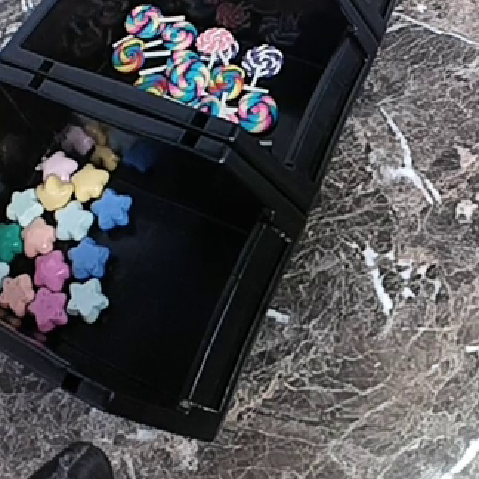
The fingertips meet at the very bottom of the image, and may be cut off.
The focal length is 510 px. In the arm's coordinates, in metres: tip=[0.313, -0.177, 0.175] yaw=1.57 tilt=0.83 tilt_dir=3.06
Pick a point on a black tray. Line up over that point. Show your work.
Black tray: pixel (203, 252)
Going straight down, the gripper lands at: (291, 435)
Error right in the image ≈ -0.047 m
Error up in the image ≈ 0.098 m
Image right, in the arm's axes = (cos(yaw), sin(yaw)) = (cos(1.57), sin(1.57)) = (0.001, 1.000)
Image up, in the arm's axes = (-sin(yaw), cos(yaw)) = (-1.000, 0.001)
Move = error right × image right + error up × image up = -0.047 × (0.001, 1.000) + 0.098 × (-1.000, 0.001) = (-0.098, -0.047) m
Target = tip + move = (0.313, -0.177) + (-0.098, -0.047) = (0.215, -0.224) m
Distance to move = √((-0.098)² + (-0.047)²) = 0.109 m
Already lined up (within 0.02 m)? 0.109 ≥ 0.02, so no
